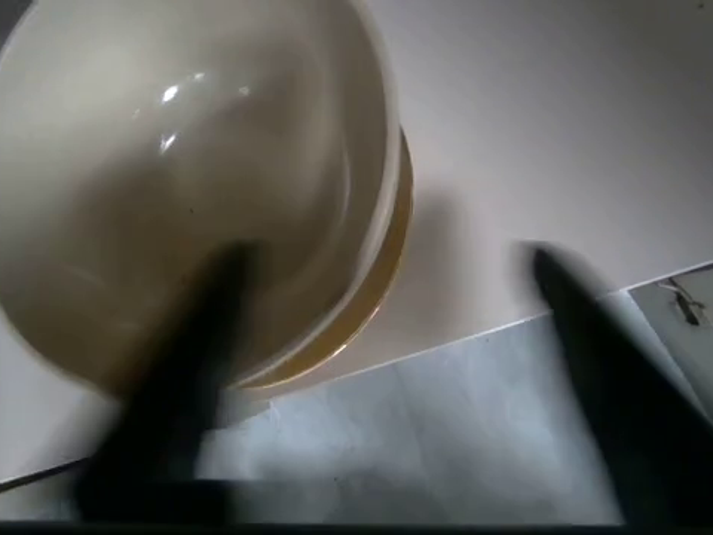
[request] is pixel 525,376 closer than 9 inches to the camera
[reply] No
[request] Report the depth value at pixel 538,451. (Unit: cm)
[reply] 54.3 centimeters
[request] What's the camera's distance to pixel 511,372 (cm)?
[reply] 55.9 centimeters
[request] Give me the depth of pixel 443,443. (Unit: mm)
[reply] 576 millimeters
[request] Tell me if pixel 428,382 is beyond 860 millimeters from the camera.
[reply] No
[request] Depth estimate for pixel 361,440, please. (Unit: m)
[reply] 0.603 meters
